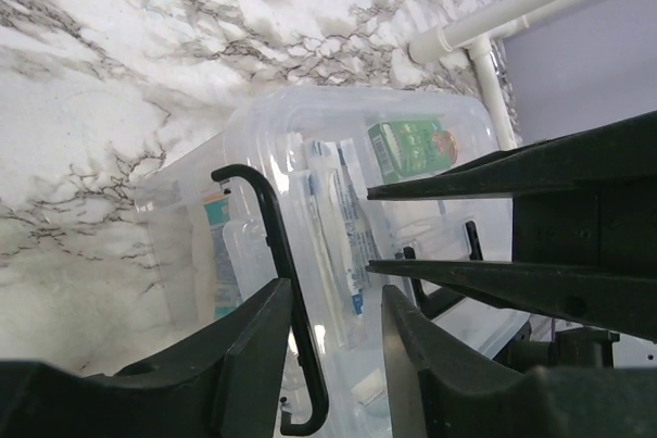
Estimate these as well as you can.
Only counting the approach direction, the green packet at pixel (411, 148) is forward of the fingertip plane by 5 in.
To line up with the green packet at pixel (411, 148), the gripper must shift right.
